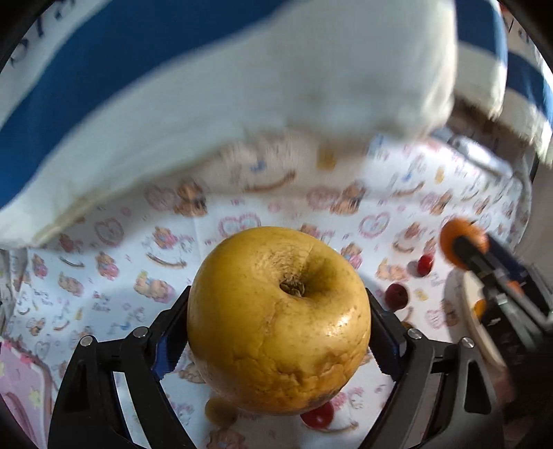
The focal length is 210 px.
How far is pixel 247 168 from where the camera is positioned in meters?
0.142

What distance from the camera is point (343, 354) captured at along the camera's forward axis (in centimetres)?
6.3

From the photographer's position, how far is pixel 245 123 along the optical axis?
0.223ft

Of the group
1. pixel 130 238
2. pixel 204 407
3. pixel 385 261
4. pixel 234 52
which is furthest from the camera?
pixel 385 261

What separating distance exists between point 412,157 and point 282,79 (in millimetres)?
156

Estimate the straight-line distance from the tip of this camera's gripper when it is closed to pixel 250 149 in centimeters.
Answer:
9.1

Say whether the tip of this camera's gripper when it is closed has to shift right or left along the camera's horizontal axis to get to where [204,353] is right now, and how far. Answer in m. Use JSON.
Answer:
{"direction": "left", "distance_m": 0.026}

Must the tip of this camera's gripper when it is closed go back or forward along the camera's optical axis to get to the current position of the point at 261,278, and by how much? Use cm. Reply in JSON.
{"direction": "back", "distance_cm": 5.6}

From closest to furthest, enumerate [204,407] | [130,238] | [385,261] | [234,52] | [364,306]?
[234,52] < [364,306] < [204,407] < [130,238] < [385,261]

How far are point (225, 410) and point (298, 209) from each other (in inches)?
6.39

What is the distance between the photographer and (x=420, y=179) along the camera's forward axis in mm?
164

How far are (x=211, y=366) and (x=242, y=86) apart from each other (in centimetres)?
10.0

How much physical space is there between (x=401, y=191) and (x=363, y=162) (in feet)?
0.186

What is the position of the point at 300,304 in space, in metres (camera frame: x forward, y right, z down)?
(0.071, 0.009, 0.026)

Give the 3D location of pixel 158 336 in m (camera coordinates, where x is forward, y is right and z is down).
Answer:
(0.067, -0.046, 0.042)

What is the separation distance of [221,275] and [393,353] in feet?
0.239

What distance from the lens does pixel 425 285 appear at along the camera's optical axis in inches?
8.04

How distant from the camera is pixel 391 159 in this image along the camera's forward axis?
0.150 metres

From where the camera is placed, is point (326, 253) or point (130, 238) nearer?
point (326, 253)

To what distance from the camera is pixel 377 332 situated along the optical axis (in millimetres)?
77

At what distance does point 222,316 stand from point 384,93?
0.264 feet

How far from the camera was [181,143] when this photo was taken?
7.6 cm

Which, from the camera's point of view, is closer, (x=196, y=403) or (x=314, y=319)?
(x=314, y=319)

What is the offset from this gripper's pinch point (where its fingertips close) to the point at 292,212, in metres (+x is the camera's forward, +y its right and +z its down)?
(0.045, 0.014, -0.049)

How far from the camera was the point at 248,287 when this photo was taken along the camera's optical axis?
7.1 centimetres

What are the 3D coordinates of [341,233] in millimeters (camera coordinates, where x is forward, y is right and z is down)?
(198, 63, 3)

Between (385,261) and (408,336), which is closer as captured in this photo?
(408,336)
